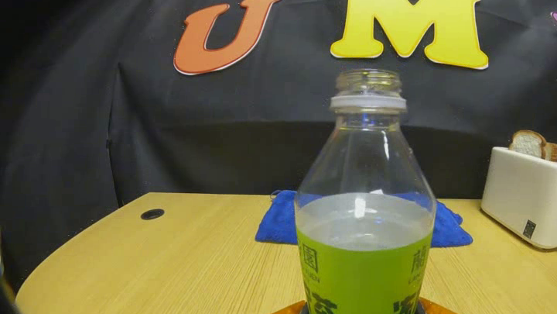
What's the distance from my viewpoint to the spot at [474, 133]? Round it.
The depth is 37 centimeters.

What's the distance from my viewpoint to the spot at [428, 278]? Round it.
The depth is 19 centimeters.

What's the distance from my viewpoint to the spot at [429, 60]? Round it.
The depth is 39 centimeters.

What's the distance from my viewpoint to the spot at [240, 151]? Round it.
The depth is 54 centimeters.

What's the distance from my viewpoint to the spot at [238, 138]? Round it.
The depth is 53 centimeters.

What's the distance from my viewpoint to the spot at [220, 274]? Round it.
The depth is 25 centimeters.

